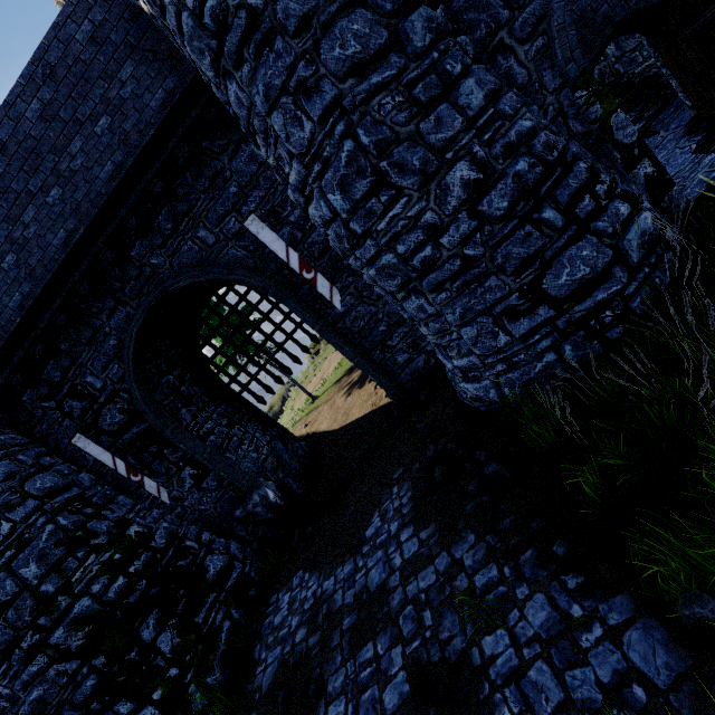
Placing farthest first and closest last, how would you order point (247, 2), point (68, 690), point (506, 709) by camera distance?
point (68, 690)
point (247, 2)
point (506, 709)

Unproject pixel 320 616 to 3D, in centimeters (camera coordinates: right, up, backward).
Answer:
(-67, -462, -639)

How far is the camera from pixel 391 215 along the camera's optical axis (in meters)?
4.98

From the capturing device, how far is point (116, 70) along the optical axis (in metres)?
7.35

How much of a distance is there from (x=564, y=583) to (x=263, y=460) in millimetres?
9839

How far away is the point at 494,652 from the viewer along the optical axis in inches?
147

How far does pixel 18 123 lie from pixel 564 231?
1074 cm

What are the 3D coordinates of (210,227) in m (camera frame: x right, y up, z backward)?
(-3.56, 3.16, -8.67)

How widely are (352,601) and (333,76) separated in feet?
25.5

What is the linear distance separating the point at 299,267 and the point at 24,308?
260 inches

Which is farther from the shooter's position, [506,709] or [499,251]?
[499,251]

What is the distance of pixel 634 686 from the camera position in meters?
2.79

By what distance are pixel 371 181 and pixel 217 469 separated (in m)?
8.69

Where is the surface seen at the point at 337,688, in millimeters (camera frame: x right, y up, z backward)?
(-273, -4622, -4988)

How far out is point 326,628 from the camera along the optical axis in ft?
19.8

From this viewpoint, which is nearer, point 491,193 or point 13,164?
point 491,193

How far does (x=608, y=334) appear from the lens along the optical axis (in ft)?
16.7

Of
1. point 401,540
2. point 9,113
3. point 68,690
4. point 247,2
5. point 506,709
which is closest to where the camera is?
point 506,709

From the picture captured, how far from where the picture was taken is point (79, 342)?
9.16 m

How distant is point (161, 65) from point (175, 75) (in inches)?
12.6

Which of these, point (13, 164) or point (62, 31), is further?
point (13, 164)

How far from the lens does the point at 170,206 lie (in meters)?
8.49

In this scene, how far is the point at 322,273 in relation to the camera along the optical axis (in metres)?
9.12
